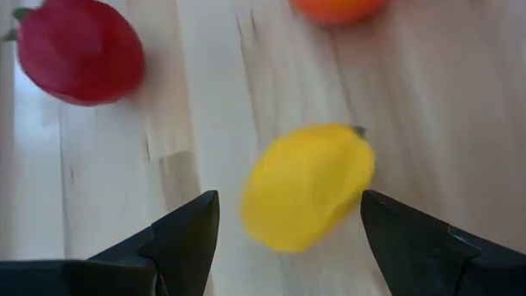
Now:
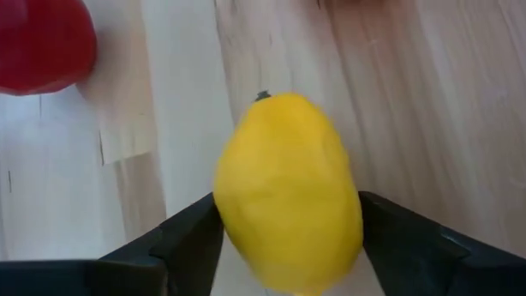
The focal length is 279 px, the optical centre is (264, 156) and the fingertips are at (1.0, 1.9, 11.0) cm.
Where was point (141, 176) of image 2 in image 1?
[181, 171]
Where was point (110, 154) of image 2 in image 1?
[155, 151]
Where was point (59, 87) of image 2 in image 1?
[116, 99]
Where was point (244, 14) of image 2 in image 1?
[265, 41]
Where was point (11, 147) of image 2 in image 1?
[73, 148]
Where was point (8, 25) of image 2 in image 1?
[88, 55]
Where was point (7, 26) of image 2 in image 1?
[88, 56]
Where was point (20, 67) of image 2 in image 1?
[94, 85]
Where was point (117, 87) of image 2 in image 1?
[160, 97]
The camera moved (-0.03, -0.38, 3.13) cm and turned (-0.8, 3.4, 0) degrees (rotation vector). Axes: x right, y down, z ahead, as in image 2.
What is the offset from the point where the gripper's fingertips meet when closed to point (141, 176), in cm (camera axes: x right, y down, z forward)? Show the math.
In image 1: (181, 171)
Lens distortion: small
Corrected for the turn = (181, 171) rotated by (0.8, -3.4, 0) degrees = (163, 167)
Shift in x = 163 − 141 = 22 px
Pixels from centre = 163 − 264 = -101 px
Depth = (focal length × move right − pixels from centre × move ahead) / shift = (279 × (-0.03) − (-101) × 3.13) / 22 = (-8.37 − (-316.13)) / 22 = 307.76 / 22 = 14.0 cm
Right of the camera = (x − centre x) × depth / focal length = (141 − 264) × 14.0 / 279 = -6.2 cm
Down from the camera = (y − centre y) × depth / focal length = (176 − 156) × 14.0 / 279 = 1.0 cm
Offset = (right, down, depth) − fingertips = (-6.2, 1.0, 14.0) − (1.0, 1.9, 11.0) = (-7.2, -0.9, 3.0) cm
Is that point where the fingertips would close? no
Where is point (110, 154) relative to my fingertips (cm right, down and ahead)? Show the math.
In image 1: (155, 151)
Lens distortion: small
Corrected for the turn = (155, 151) rotated by (0.8, -3.4, 0) degrees = (135, 147)
Shift in x = 135 − 110 = 25 px
Pixels from centre = 135 − 264 = -129 px
Depth = (focal length × move right − pixels from centre × move ahead) / shift = (279 × (-0.03) − (-129) × 3.13) / 25 = (-8.37 − (-403.77)) / 25 = 395.4 / 25 = 15.8 cm
Right of the camera = (x − centre x) × depth / focal length = (110 − 264) × 15.8 / 279 = -8.7 cm
Down from the camera = (y − centre y) × depth / focal length = (154 − 156) × 15.8 / 279 = -0.1 cm
Offset = (right, down, depth) − fingertips = (-8.7, -0.1, 15.8) − (1.0, 1.9, 11.0) = (-9.7, -2.0, 4.8) cm
Is that point where the fingertips would close? no
